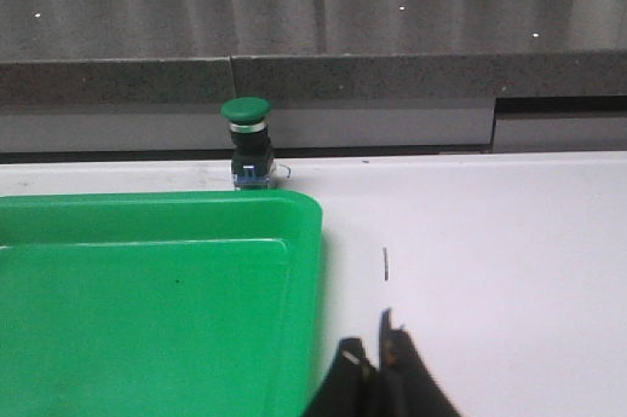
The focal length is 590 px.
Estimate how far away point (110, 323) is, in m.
0.354
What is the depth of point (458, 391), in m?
0.309
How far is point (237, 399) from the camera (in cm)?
30.4
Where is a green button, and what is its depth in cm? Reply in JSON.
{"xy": [243, 110], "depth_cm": 44.8}
